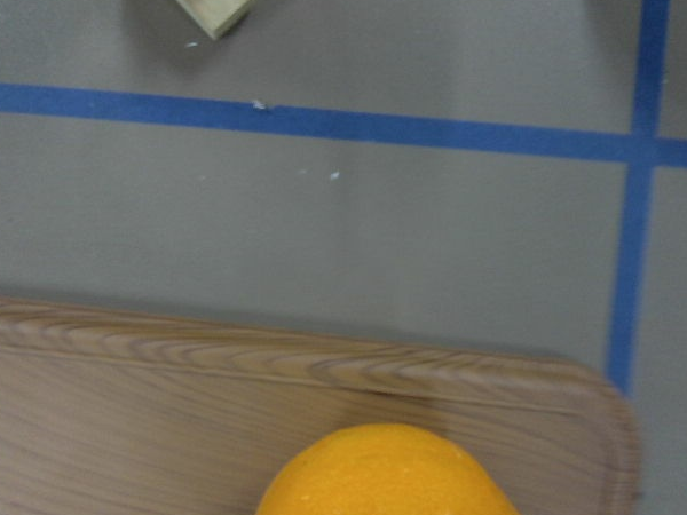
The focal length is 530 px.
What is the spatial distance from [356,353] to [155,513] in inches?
3.29

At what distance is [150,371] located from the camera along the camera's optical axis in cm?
17.4

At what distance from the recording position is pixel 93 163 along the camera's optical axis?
185 millimetres

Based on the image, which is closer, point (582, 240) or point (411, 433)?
point (411, 433)

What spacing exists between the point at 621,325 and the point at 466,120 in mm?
91

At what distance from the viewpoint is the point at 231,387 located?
0.17 metres

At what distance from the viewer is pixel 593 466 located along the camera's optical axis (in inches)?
6.90

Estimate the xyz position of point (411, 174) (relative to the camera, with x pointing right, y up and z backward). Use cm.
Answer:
(2.4, 2.9, -18.7)

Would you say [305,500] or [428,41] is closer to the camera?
[305,500]

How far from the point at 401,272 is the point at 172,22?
11.8 centimetres

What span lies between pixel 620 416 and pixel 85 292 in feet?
0.62

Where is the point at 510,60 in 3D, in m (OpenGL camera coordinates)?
(0.059, 0.069, -0.186)

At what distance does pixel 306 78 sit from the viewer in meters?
0.19

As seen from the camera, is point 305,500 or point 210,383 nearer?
point 305,500

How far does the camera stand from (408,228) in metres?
0.19

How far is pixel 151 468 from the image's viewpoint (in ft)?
0.57

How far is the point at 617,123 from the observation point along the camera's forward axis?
18.7 centimetres

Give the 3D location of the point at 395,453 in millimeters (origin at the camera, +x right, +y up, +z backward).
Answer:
(14, -53, -143)

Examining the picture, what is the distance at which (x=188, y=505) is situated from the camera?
17.3cm

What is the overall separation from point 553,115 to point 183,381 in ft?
0.51

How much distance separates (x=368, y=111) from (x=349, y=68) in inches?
0.64
